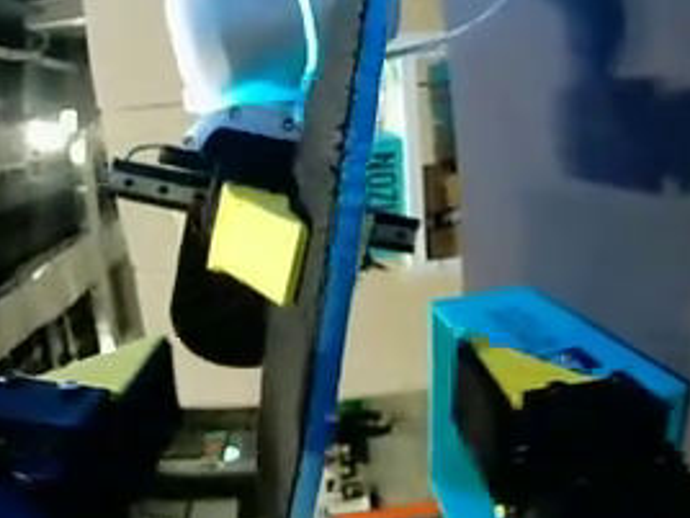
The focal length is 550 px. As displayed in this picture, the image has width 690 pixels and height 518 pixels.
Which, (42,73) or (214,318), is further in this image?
(42,73)

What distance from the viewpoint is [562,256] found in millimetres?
613

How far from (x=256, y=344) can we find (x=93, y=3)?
2165mm

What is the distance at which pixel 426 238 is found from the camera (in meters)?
1.854

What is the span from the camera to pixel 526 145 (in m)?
0.678

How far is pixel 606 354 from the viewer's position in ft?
1.562

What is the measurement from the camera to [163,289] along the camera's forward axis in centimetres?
253.7

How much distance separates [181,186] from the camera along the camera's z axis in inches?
8.46

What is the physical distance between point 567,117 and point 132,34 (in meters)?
1.950

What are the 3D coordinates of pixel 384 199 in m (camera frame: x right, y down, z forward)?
(0.133, -0.196, 1.811)

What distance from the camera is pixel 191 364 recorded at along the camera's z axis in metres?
2.677

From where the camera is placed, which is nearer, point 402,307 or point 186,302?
point 186,302

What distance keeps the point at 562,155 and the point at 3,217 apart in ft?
20.240

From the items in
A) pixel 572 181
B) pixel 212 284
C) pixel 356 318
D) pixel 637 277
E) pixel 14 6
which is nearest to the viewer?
pixel 212 284

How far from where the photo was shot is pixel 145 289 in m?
2.530

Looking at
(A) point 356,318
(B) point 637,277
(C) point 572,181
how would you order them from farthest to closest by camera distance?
(A) point 356,318, (C) point 572,181, (B) point 637,277

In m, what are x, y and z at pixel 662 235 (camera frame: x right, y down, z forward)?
(0.270, -0.006, 0.410)

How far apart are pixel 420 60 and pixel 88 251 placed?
628.6cm

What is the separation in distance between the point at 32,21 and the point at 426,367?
5849mm

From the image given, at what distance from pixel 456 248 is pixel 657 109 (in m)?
1.492

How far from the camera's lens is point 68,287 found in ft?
21.571

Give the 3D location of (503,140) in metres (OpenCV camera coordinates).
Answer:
(0.231, -0.164, 0.752)
